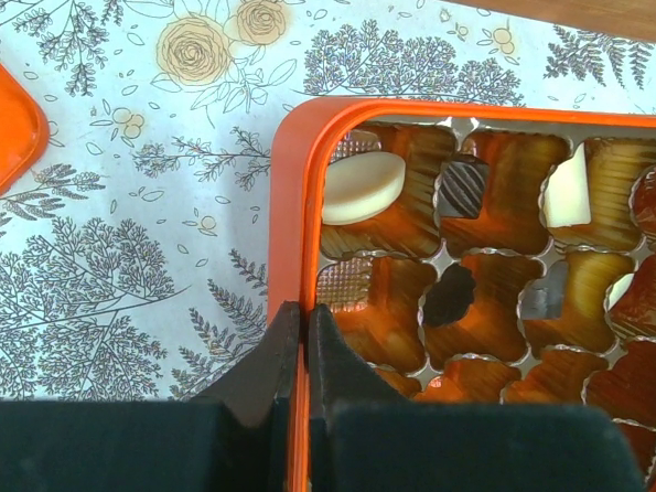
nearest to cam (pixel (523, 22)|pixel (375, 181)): Pixel (375, 181)
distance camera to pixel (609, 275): 7.8 inches
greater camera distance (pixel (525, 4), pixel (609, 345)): Pixel (525, 4)
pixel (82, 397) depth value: 9.3 inches
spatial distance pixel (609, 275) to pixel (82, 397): 10.0 inches
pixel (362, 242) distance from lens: 7.0 inches
